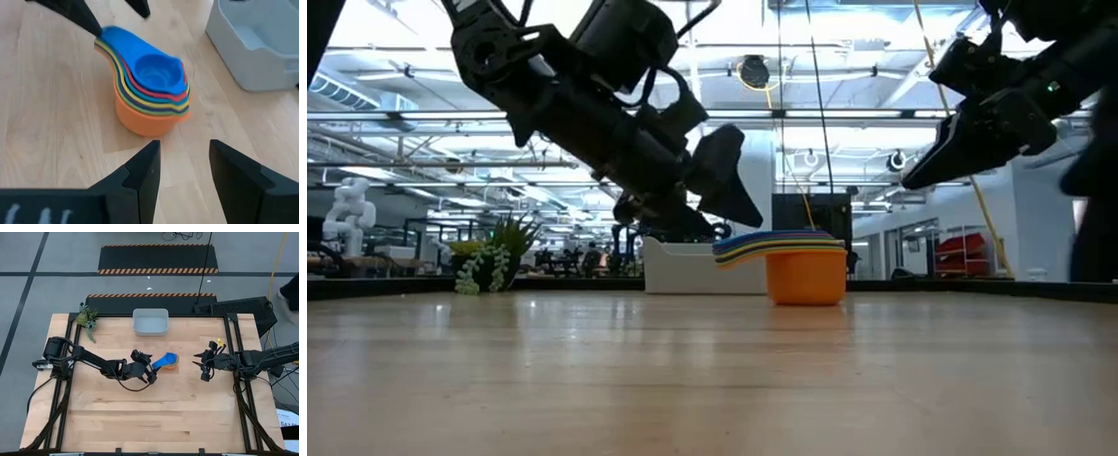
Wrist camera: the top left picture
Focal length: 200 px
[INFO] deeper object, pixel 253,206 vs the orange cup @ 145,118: The orange cup @ 145,118.
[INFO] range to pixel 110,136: 233 millimetres.
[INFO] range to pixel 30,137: 218 millimetres.
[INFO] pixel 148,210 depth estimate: 73 millimetres.
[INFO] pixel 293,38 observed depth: 341 millimetres.
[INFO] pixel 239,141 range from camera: 259 millimetres.
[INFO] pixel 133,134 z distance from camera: 239 millimetres.
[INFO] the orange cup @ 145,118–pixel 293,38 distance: 327 millimetres.
